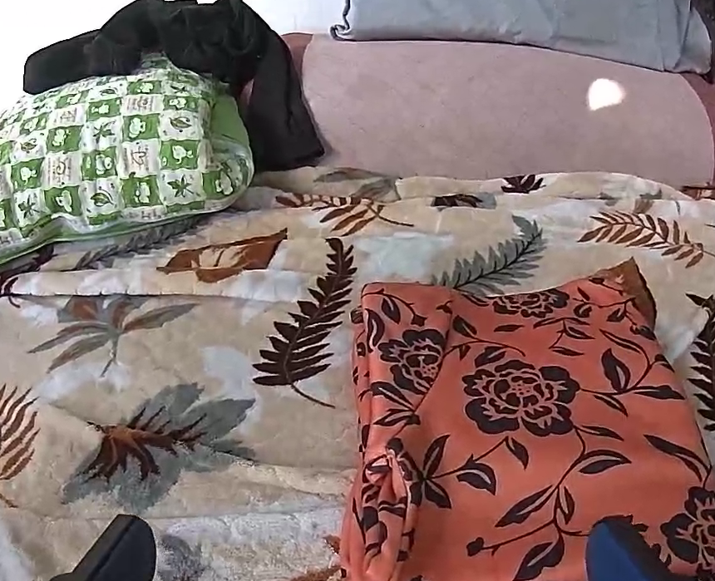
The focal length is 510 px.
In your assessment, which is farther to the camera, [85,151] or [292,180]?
[292,180]

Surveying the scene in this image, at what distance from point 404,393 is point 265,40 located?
577 mm

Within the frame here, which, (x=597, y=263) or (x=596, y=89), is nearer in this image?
(x=597, y=263)

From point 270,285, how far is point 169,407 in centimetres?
16.6

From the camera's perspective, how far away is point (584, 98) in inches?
26.11

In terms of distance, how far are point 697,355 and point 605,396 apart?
0.19 m

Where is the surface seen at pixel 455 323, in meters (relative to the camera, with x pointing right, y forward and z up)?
(0.076, 0.390, -0.025)

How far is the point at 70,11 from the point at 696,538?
3.947 ft

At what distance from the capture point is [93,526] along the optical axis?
28.3cm

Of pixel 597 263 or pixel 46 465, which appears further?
pixel 597 263

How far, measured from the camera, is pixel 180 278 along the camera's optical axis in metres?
0.50

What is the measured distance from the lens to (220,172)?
0.57 meters

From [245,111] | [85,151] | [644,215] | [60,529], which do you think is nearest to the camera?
[60,529]

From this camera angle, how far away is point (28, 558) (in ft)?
0.82

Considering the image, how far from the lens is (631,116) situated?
658 millimetres

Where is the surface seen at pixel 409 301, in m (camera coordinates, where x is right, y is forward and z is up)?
(0.040, 0.396, -0.008)

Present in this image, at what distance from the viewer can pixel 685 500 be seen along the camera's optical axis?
0.784 ft

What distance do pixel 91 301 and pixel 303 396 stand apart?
29.1cm

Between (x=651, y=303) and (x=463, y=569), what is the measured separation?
1.262ft

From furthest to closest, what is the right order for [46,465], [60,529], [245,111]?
[245,111], [46,465], [60,529]

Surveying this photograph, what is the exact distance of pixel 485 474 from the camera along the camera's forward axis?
0.27 meters

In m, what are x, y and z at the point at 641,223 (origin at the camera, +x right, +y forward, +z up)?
(0.374, 0.603, 0.102)

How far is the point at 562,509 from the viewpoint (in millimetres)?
251
